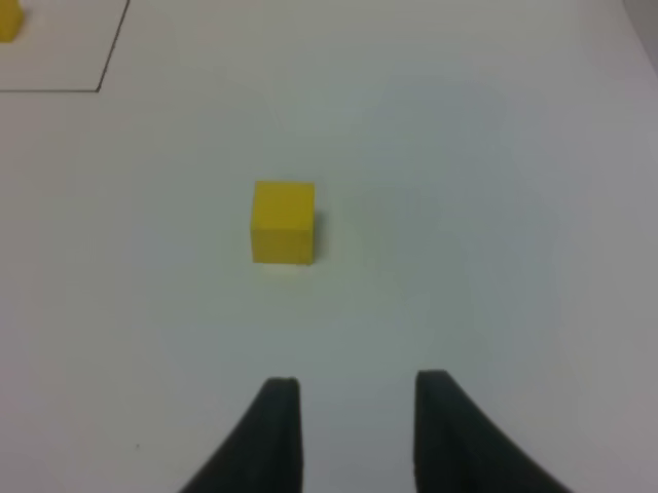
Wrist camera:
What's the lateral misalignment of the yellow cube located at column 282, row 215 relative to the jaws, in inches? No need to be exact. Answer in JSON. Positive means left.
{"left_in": 1}
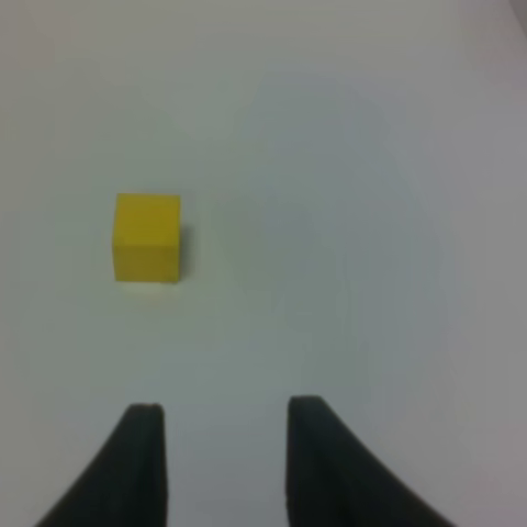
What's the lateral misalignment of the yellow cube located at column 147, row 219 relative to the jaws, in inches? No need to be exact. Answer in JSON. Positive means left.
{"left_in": 1}
